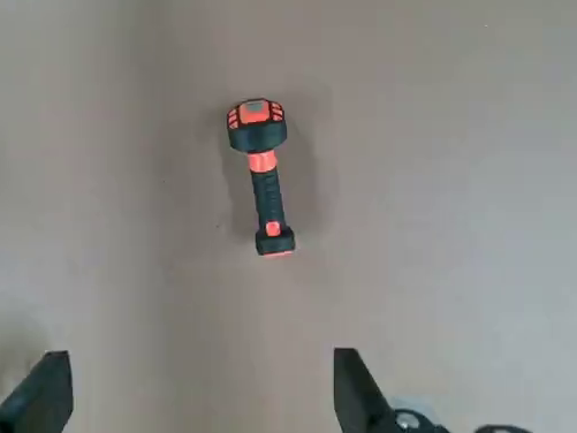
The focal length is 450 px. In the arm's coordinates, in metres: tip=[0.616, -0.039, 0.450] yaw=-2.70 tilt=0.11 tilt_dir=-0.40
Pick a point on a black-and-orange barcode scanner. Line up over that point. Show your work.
Black-and-orange barcode scanner: at (256, 121)
Going straight down, the gripper lands at: (249, 224)
Error right in the picture ≈ 0.012 m
Error up in the picture ≈ 0.127 m
Picture right, in the arm's axes = (cos(yaw), sin(yaw)) = (cos(-2.70), sin(-2.70)) = (-0.904, -0.427)
Picture up, in the arm's axes = (-sin(yaw), cos(yaw)) = (0.427, -0.904)
Move = error right × picture right + error up × picture up = 0.012 × (-0.904, -0.427) + 0.127 × (0.427, -0.904) = (0.043, -0.120) m
Target = tip + move = (0.616, -0.039) + (0.043, -0.120) = (0.659, -0.159) m
Length of the move = √(0.043² + (-0.120)²) = 0.127 m
Lined up before the move (within 0.02 m)? 0.127 ≥ 0.02, so no
